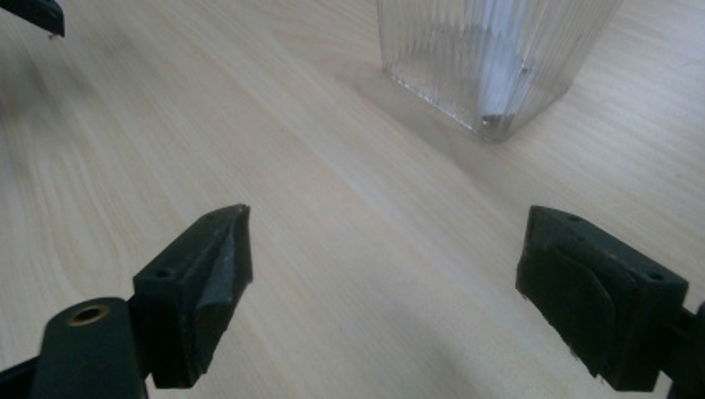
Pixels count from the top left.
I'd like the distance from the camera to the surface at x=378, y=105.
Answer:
About 23.2 centimeters.
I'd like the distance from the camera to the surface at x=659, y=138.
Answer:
About 20.1 centimeters.
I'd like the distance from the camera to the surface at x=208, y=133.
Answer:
About 23.1 centimeters.
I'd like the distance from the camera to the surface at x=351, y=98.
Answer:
About 23.7 centimeters.
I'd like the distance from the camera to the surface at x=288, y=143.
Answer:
About 22.0 centimeters.
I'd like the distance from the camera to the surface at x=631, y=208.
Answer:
About 17.9 centimeters.
